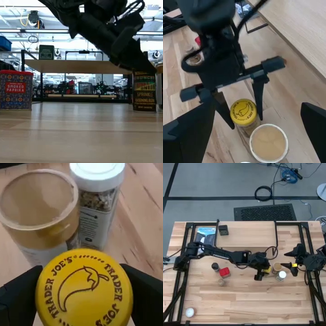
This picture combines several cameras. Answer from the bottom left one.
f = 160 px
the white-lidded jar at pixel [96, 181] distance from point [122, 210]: 131 mm
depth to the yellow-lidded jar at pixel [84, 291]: 76 mm
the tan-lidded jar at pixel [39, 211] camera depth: 105 mm
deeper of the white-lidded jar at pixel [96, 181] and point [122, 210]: point [122, 210]
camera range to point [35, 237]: 99 mm
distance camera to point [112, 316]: 72 mm
